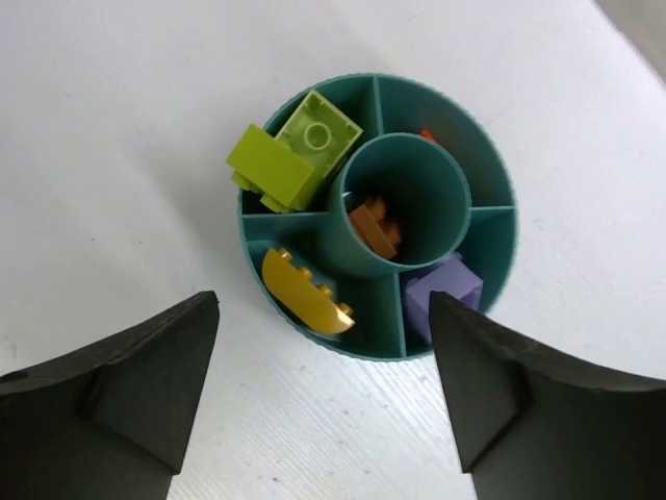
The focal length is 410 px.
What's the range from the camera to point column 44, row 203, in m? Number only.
0.255

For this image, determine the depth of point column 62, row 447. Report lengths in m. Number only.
0.067

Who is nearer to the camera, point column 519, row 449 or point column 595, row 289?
point column 519, row 449

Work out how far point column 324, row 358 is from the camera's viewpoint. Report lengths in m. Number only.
0.284

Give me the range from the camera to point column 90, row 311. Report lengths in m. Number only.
0.254

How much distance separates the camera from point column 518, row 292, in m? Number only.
0.324

